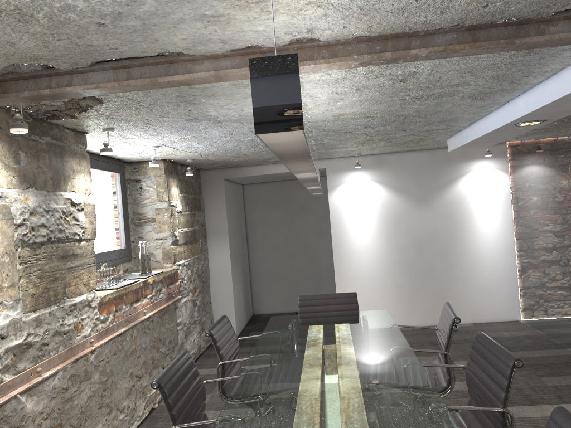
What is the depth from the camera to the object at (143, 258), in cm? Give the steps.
Edge pixels: (143, 240), (143, 275)
True size across the line of sight ≈ 29.9 cm
Size in the image = 275 − 240 = 35 px
Focal length ≈ 490 px
Depth = focal length × true size ÷ size in the image = 490 × 29.9 ÷ 35 = 418.6 cm
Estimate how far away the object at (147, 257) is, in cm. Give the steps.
Edge pixels: (144, 240), (147, 274)
True size across the line of sight ≈ 29.6 cm
Size in the image = √((147 − 144)² + (274 − 240)²) = 34 px
Depth = focal length × true size ÷ size in the image = 490 × 29.6 ÷ 34 = 426.6 cm
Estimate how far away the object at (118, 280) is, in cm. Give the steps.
Edge pixels: (108, 282), (127, 275)
True size across the line of sight ≈ 15.8 cm
Size in the image = √((127 − 108)² + (282 − 275)²) = 20 px
Depth = focal length × true size ÷ size in the image = 490 × 15.8 ÷ 20 = 387.1 cm
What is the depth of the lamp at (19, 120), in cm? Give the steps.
Edge pixels: (20, 103), (23, 134)
True size across the line of sight ≈ 14.2 cm
Size in the image = √((23 − 20)² + (134 − 103)²) = 31 px
Depth = focal length × true size ÷ size in the image = 490 × 14.2 ÷ 31 = 224.5 cm
